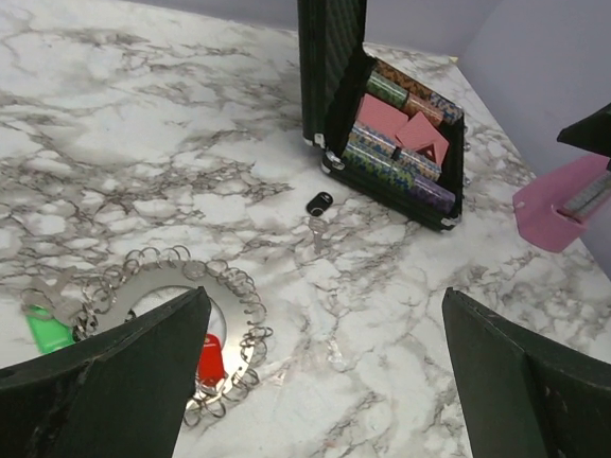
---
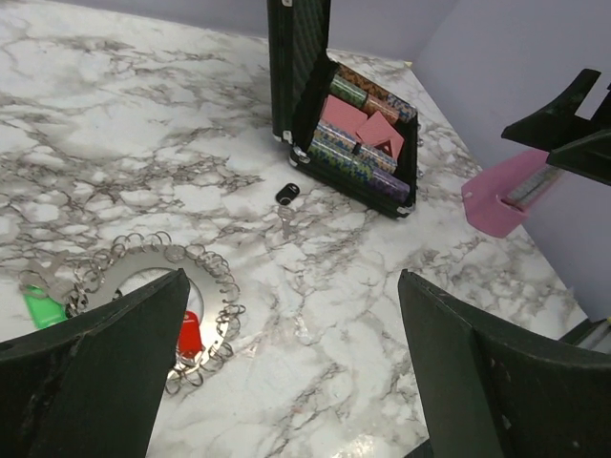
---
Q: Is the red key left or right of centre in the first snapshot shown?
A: left
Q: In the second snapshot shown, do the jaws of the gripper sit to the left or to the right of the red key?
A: right
